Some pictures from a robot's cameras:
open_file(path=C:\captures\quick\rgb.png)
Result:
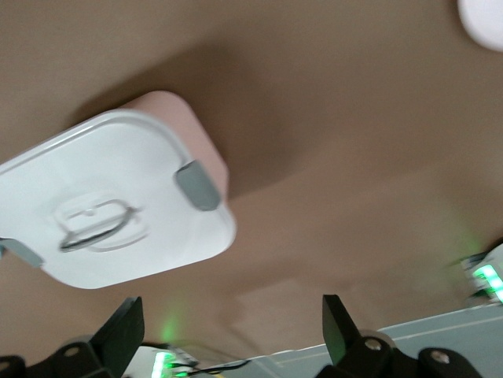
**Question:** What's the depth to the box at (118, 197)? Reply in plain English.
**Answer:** It's 15 in away.

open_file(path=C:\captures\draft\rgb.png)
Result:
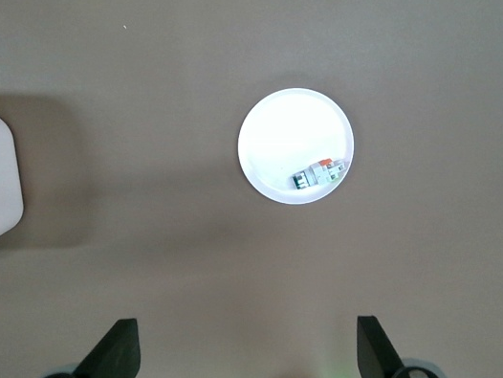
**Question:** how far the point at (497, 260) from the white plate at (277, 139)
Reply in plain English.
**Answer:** It's about 18 in.

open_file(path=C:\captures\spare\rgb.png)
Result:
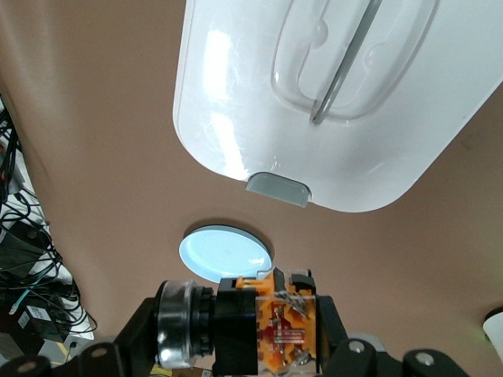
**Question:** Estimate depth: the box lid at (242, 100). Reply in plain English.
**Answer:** Somewhere near 11 in.

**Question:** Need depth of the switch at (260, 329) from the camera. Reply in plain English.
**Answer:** It's 5 in away.

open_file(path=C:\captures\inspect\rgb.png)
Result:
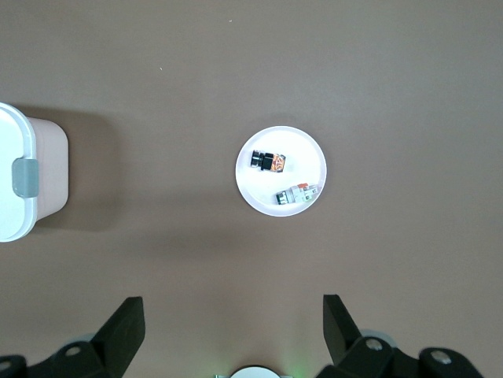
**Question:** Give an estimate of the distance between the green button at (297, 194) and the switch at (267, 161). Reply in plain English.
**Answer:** About 4 in apart.

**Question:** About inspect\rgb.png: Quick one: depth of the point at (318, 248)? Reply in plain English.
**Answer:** It's 26 in away.

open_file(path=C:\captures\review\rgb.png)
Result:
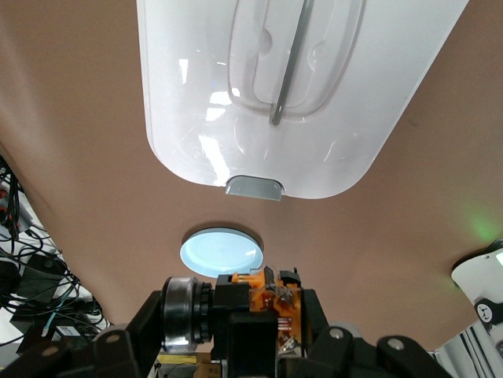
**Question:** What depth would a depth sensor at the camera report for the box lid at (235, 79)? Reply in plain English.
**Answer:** Close to 10 in.

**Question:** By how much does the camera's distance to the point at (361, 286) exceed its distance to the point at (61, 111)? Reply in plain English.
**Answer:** 14 in farther.

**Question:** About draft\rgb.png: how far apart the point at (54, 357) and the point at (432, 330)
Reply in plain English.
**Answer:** approx 28 in

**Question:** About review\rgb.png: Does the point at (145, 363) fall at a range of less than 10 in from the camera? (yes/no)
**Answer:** yes

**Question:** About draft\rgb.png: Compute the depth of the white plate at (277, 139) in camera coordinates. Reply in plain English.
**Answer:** Around 24 in.

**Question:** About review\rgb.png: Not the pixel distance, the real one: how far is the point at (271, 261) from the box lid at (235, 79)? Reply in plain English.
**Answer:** About 21 in, straight-line.

